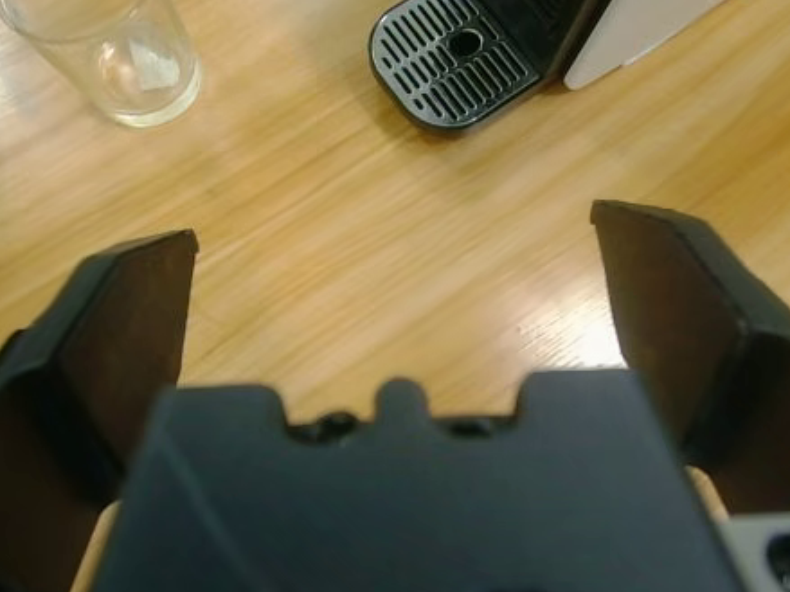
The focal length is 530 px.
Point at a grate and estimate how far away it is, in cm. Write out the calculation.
Pixel: (443, 58)
Edges: (400, 4), (489, 113)
Apparent size = sqrt((489 - 400)**2 + (113 - 4)**2) = 141 px
Actual size ~ 8.1 cm
Distance from the camera = focal length * actual size / apparent size = 530 * 8.1 / 141 = 30.4 cm
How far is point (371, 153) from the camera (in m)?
0.310
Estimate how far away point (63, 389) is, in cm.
7.4
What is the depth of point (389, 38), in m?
0.299
